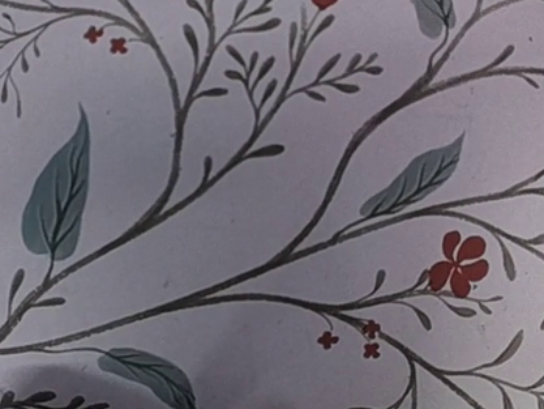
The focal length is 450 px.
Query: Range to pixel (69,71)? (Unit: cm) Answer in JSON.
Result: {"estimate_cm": 8.7}
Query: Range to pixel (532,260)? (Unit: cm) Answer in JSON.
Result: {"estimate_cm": 9.8}
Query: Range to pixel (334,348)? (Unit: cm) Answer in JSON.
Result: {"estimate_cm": 9.4}
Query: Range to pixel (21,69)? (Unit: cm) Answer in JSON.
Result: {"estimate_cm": 8.6}
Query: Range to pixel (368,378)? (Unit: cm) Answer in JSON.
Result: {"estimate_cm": 9.5}
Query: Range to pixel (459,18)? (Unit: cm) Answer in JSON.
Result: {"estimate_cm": 9.4}
